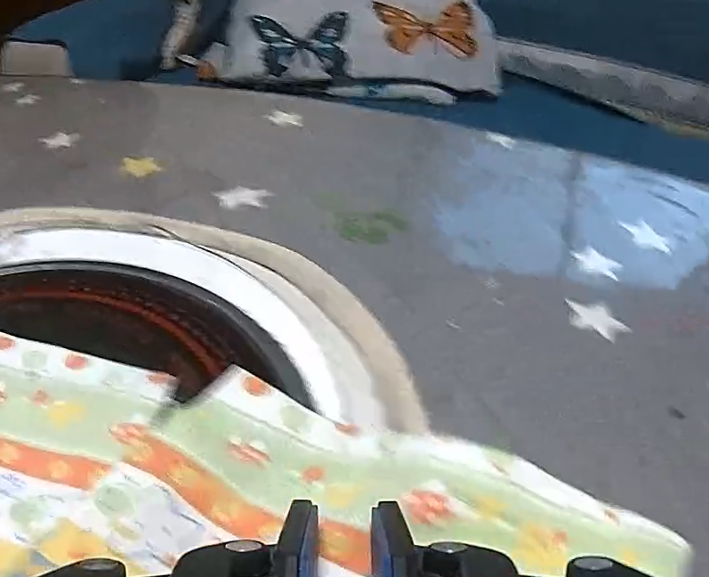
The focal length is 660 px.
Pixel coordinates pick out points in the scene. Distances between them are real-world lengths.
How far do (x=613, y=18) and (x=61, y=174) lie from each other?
1522 mm

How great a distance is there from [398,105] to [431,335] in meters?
1.23

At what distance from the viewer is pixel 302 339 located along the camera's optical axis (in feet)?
0.80

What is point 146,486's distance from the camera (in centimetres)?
17.7

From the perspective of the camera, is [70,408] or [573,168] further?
[573,168]

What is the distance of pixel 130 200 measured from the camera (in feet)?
1.07

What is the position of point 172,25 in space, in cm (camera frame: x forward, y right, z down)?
(152.6, -44.9, -66.8)

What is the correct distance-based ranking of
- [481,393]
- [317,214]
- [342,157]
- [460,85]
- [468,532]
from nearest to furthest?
[468,532] < [481,393] < [317,214] < [342,157] < [460,85]

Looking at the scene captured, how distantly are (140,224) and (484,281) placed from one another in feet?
0.53

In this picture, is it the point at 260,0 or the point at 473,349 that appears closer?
the point at 473,349

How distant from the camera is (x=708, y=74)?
144.8 centimetres

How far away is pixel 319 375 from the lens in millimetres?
229

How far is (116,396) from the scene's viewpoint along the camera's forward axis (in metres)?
0.21

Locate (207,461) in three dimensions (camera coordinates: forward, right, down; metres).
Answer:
(0.188, -0.044, 0.051)

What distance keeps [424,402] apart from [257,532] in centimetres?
7.5

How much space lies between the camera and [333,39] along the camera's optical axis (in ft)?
4.58

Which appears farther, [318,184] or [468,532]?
[318,184]

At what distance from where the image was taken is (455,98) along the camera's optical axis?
1.45 meters

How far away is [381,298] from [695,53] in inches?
61.94

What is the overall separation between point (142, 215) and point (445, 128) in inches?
8.26

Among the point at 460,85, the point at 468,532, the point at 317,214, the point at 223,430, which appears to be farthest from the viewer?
the point at 460,85

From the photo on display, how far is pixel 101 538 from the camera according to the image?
16.1 centimetres

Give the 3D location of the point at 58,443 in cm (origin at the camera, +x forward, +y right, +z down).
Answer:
(19.3, -9.5, 4.8)
